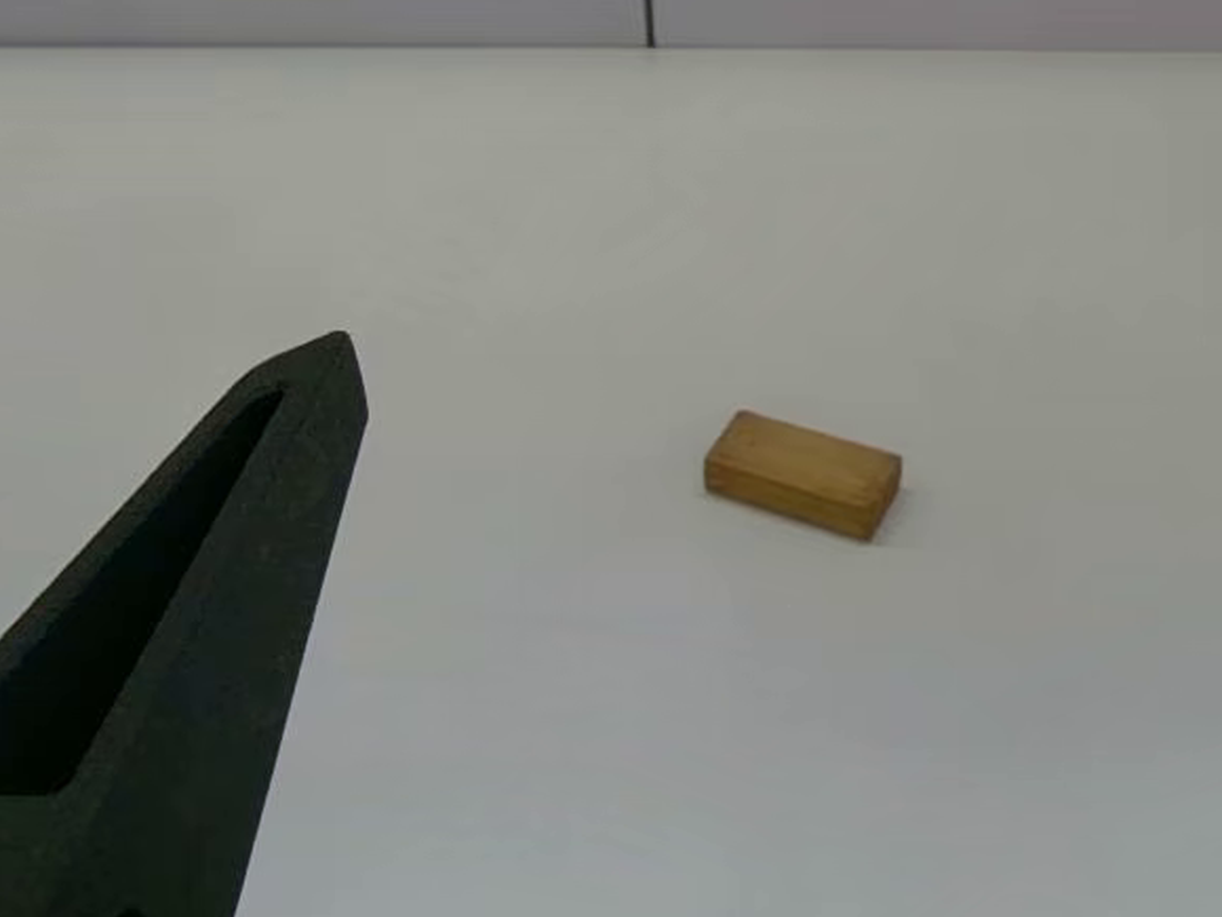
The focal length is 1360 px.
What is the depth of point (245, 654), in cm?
9.7
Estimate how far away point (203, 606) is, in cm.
9.1
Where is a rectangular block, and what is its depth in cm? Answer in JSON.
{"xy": [803, 473], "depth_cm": 43.7}
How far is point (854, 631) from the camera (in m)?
0.403
